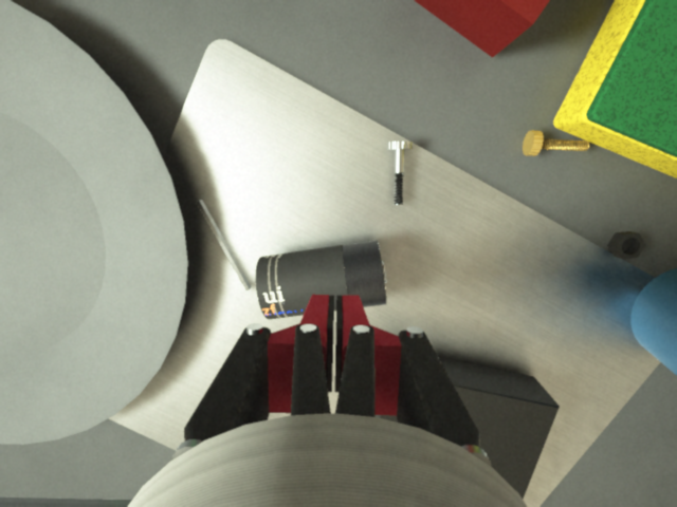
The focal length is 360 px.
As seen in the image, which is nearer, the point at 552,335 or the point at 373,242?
the point at 373,242

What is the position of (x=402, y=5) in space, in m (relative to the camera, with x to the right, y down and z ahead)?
(0.030, -0.118, 0.173)

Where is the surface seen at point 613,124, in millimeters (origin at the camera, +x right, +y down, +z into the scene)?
(113, -54, 150)

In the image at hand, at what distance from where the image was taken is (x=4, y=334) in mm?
217

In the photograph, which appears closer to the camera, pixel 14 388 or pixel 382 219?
pixel 382 219

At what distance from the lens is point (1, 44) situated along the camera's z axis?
6.76 inches

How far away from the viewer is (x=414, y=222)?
19.4cm

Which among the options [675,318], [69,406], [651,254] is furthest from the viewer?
[69,406]

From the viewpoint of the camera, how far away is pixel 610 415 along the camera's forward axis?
0.703 ft

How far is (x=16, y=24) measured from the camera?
6.56 inches

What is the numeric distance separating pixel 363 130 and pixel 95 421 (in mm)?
224

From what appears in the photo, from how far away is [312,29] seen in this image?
0.582ft

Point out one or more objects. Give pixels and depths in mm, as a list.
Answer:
- battery (319, 276): 171 mm
- bolt (399, 167): 180 mm
- nut (633, 248): 189 mm

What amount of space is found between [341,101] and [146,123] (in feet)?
0.337

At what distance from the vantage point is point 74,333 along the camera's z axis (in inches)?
8.44

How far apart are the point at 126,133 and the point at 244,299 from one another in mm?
103

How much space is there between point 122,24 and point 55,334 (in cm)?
17.6

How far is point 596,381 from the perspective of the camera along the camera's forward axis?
210 mm
